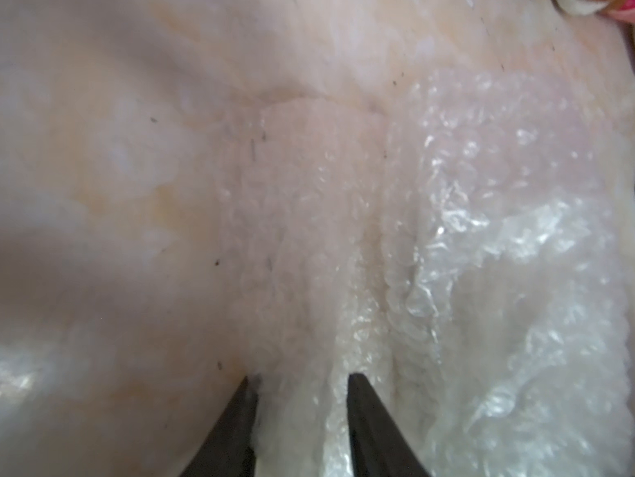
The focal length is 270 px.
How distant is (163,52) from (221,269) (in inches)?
2.71

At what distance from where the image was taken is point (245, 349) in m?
0.098

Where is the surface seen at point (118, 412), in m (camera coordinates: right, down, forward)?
(-0.060, 0.049, 0.079)

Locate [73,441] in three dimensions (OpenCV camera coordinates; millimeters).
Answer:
(-69, 54, 74)

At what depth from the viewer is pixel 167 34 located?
0.280 feet

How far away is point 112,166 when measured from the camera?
78 mm

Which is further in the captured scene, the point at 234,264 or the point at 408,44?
the point at 408,44

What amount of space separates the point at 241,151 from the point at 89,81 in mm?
47

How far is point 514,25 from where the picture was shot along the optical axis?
189 mm

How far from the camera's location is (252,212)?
9.9 centimetres

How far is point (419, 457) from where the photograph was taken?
11.5 centimetres

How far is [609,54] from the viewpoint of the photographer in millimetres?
270

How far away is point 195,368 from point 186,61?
9.6 centimetres

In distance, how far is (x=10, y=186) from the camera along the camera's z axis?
67mm

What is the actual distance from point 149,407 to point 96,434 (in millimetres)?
14

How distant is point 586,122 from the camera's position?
242 millimetres

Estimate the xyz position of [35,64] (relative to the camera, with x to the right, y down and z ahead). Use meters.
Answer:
(-0.077, -0.044, 0.069)

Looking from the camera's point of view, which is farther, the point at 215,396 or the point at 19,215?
the point at 215,396

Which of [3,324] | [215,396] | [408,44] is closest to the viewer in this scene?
[3,324]

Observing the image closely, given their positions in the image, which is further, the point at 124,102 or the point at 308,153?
the point at 308,153

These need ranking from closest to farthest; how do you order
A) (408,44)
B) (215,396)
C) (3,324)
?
(3,324), (215,396), (408,44)

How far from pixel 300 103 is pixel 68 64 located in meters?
0.074

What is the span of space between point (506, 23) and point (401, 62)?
0.346 feet
